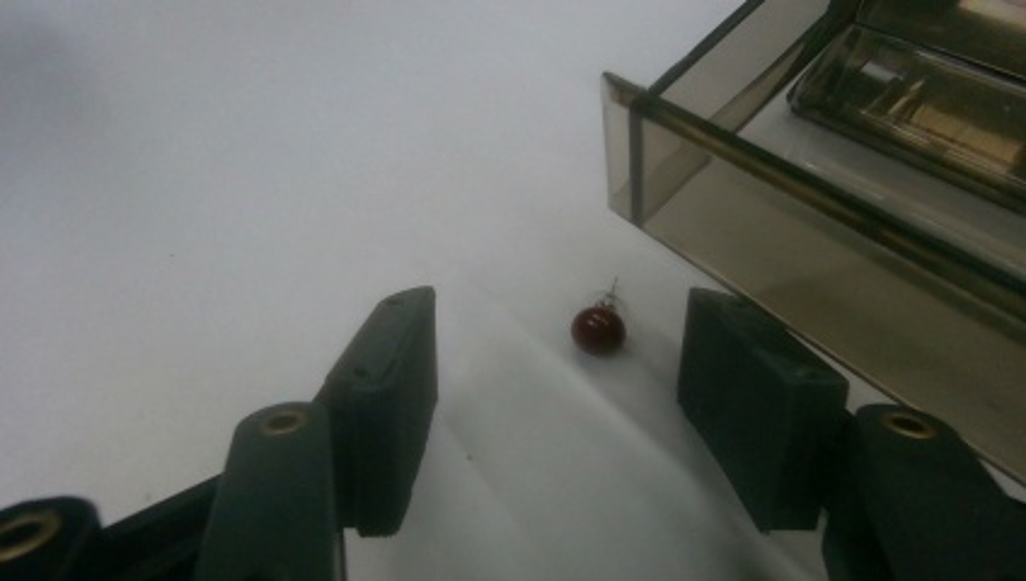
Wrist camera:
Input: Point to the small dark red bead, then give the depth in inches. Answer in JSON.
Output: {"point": [598, 328], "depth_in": 4.3}
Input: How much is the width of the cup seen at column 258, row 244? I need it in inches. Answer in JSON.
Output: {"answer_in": null}
